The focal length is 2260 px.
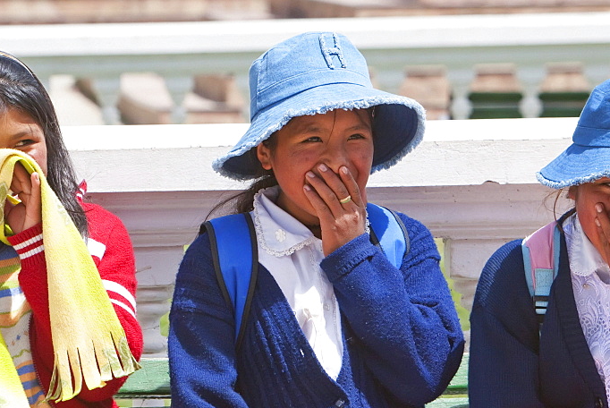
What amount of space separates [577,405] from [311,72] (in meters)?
1.01

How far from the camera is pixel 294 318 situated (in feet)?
17.3

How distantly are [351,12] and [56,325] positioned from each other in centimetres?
1268

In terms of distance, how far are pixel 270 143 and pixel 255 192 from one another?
1.36 feet

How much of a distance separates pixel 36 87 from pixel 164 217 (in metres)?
0.94

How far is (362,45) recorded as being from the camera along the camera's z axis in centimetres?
1176

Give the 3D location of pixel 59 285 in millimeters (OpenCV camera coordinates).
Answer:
(-565, 188, 5202)

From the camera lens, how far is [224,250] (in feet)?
17.6

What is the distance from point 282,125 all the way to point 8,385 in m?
0.88

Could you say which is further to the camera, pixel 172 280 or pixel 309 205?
pixel 172 280

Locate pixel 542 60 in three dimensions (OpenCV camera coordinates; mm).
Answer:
(1281, -774, 12189)

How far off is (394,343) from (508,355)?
0.97 ft

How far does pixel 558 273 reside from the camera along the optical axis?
210 inches

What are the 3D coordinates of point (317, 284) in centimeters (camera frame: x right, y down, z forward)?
(3, 19, 541)

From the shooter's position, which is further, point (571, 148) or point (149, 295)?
point (149, 295)

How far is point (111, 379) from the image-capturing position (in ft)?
17.6

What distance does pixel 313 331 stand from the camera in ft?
17.5

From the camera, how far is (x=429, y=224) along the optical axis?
256 inches

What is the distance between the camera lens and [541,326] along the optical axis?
530 centimetres

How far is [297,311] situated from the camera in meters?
5.33

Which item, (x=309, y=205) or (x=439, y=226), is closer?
(x=309, y=205)
